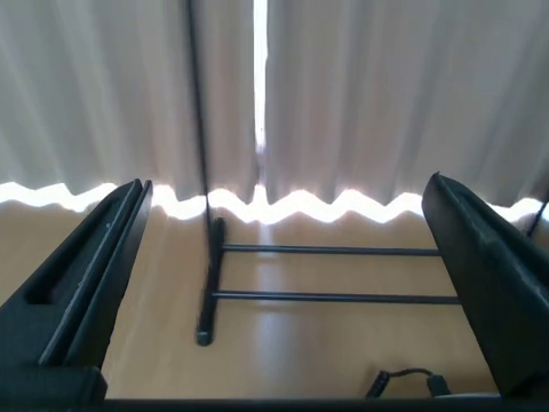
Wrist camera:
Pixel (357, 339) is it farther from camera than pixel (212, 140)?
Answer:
no
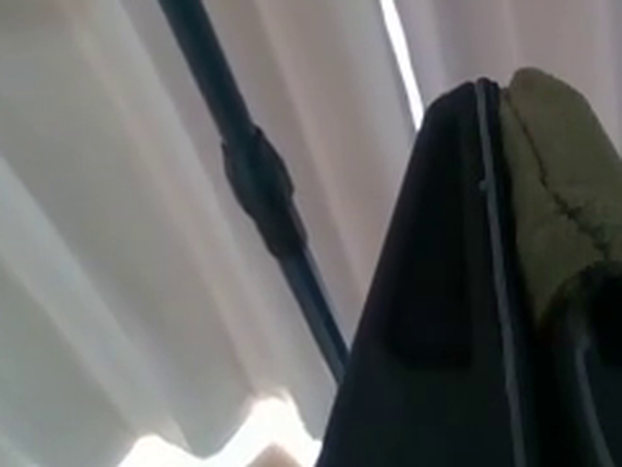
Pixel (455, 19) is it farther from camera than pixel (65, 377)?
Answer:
no
